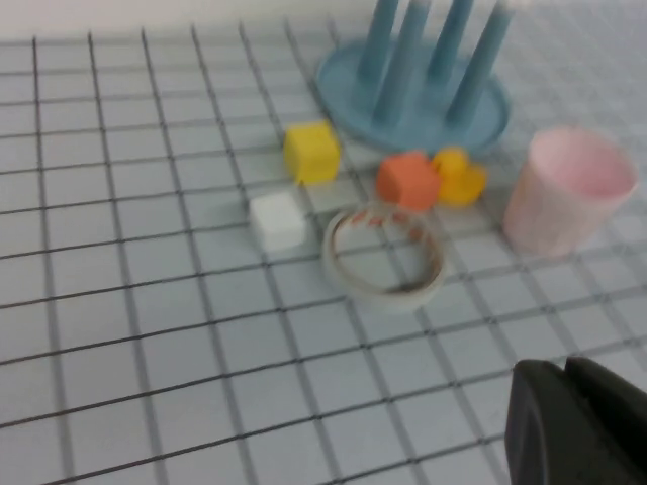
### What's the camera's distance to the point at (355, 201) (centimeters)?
50.0 cm.

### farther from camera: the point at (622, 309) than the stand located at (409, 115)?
No.

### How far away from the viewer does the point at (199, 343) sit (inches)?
15.7 in.

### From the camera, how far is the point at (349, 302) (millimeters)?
434 mm.

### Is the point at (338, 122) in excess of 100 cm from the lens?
No.

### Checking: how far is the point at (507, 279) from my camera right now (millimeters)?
473 mm.

